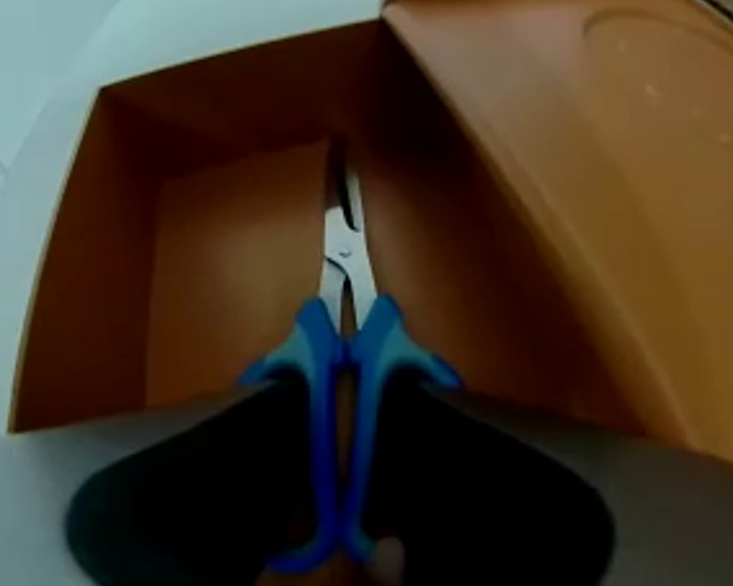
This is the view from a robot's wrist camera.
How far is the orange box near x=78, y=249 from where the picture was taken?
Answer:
~10.2 centimeters
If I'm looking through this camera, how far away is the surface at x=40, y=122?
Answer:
~19.4 centimeters
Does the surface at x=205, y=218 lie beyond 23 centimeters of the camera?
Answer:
no
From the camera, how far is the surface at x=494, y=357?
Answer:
~13.3 centimeters
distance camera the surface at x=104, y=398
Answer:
~11.3 centimeters
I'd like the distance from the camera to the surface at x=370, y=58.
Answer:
~13.4 centimeters
